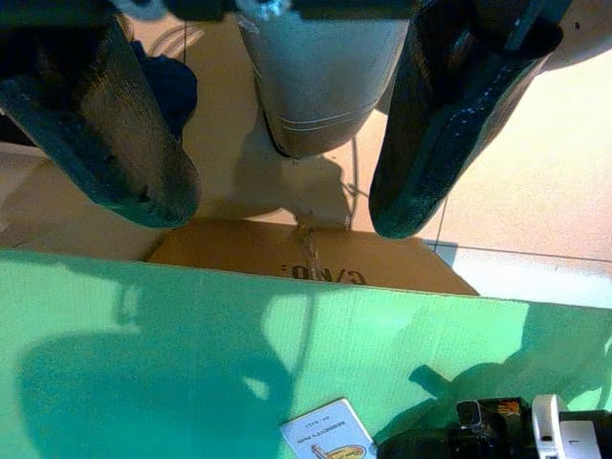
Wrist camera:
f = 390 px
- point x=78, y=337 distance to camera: 25cm
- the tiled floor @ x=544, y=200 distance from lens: 80cm
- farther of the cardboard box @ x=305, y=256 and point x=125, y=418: the cardboard box @ x=305, y=256
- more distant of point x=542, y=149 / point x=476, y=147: point x=542, y=149
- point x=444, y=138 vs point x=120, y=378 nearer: point x=444, y=138
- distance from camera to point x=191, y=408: 26cm
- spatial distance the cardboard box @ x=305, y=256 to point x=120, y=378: 39cm
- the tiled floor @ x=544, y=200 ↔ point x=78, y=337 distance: 86cm
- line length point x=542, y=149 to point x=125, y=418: 84cm
